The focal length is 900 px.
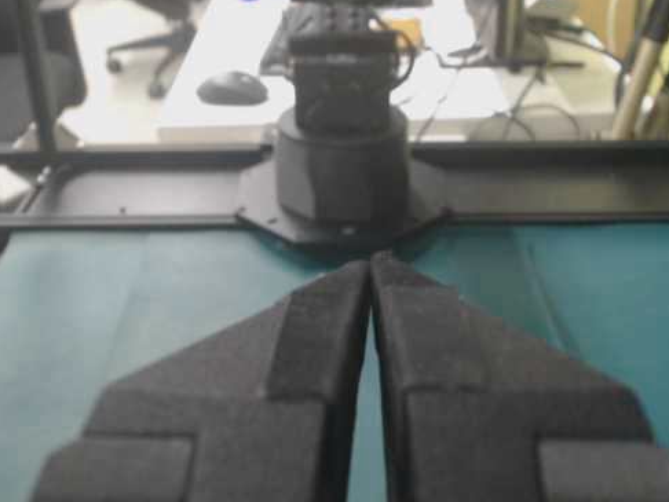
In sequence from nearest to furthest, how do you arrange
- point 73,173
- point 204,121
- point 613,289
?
point 613,289 < point 73,173 < point 204,121

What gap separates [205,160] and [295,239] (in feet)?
0.70

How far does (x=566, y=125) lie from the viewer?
1595 mm

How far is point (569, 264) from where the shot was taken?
75.6 cm

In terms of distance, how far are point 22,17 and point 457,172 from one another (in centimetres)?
45.6

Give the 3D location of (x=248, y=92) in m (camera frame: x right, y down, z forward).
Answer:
(-0.149, -0.275, 1.560)

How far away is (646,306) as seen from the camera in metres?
0.70

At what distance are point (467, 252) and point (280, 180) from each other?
0.579 feet

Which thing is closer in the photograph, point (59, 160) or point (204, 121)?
point (59, 160)

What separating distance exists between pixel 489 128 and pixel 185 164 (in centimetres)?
75.0

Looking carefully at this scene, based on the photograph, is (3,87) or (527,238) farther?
(3,87)

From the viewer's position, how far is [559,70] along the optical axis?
1.89 metres

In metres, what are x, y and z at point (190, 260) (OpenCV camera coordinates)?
(-0.120, 0.008, 0.750)

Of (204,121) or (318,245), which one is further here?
(204,121)

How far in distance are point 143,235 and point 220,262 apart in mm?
85

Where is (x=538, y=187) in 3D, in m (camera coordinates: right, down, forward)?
(0.204, -0.063, 0.890)

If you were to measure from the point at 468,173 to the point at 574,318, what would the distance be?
0.27m

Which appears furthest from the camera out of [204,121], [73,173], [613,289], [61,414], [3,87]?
[3,87]

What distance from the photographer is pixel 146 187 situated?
875mm

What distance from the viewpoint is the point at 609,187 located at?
893 millimetres

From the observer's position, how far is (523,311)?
691 millimetres

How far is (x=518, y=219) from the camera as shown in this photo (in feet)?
2.69

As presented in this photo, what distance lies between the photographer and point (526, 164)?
939 mm
